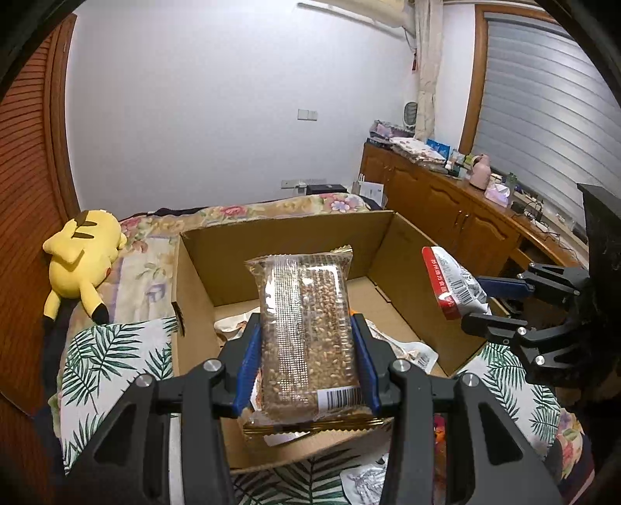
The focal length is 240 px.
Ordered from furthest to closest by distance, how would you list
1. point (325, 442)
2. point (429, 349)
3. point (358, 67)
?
point (358, 67), point (429, 349), point (325, 442)

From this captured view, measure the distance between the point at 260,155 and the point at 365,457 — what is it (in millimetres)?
1922

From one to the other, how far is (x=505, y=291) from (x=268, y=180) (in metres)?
1.95

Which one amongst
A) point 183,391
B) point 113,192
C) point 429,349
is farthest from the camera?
point 113,192

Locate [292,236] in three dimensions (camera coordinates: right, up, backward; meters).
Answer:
(-0.021, 0.027, -0.302)

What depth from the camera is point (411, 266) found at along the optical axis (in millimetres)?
323

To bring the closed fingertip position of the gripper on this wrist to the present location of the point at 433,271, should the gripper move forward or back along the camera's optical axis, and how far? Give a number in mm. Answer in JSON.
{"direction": "forward", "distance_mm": 28}

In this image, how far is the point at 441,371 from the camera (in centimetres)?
26.3

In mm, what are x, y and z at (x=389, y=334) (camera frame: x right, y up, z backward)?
(113, -108, -312)

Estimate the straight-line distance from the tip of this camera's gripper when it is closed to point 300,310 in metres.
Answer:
0.03

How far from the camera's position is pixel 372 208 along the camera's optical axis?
4.320 feet

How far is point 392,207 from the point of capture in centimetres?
186.4

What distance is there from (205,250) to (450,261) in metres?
0.25

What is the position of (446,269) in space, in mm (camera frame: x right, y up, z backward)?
(102, -9, -157)

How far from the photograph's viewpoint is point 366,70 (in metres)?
1.55

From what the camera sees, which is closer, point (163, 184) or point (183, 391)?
point (183, 391)

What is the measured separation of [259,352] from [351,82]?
7.108ft

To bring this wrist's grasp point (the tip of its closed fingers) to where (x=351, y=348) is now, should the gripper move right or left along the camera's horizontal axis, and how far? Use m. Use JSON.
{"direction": "right", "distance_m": 0.019}

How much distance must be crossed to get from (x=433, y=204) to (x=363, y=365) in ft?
5.40

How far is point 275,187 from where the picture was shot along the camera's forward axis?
6.490 ft

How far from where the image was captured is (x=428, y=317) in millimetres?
295

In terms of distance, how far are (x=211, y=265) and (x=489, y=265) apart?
4.704 ft

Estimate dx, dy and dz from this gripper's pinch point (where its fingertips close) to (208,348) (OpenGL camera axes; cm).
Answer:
(-10.0, -5.5, -7.9)

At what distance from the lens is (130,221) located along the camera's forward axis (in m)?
0.90

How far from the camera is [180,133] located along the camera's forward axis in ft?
4.48

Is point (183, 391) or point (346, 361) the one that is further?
point (346, 361)

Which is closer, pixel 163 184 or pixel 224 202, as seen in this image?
pixel 163 184
